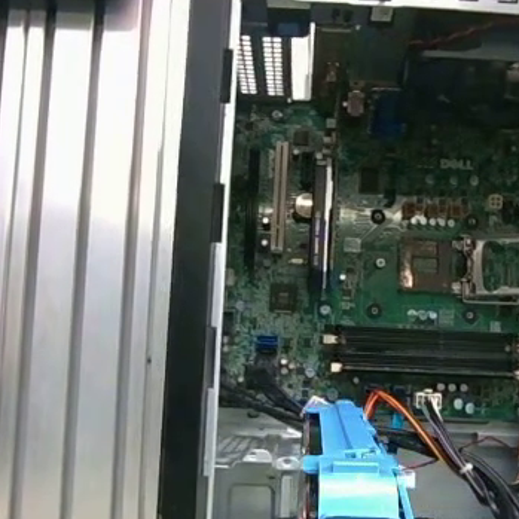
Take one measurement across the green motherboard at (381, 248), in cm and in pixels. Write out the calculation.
Physical size ≈ 21.3 cm
Edge pixels: (365, 393), (396, 125)
Size in pixels = √((396 - 365)² + (393 - 125)²) = 270 px
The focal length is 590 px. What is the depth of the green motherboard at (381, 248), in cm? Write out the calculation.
Distance = focal length · physical size / size in pixels = 590 · 21.3 / 270 = 46.5 cm
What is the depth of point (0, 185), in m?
0.481
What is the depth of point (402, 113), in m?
0.422
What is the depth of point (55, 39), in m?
0.492
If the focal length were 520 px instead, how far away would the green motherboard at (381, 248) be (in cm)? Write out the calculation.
Distance = focal length · physical size / size in pixels = 520 · 21.3 / 270 = 41.0 cm
